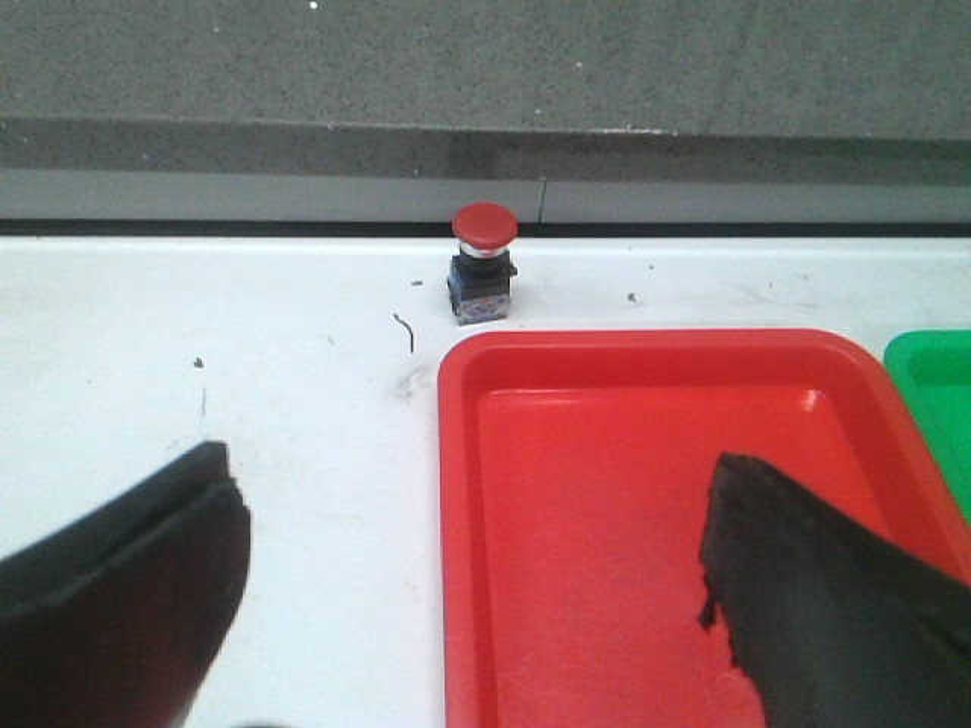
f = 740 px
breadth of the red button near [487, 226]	36 mm.
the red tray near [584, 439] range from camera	424 mm.
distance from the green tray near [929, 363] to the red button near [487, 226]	281 mm.
